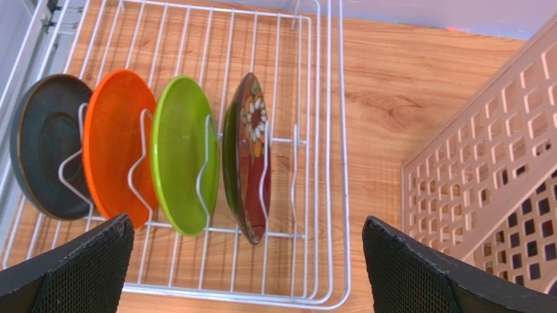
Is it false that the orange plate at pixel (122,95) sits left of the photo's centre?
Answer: no
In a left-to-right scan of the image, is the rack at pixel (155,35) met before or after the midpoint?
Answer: before
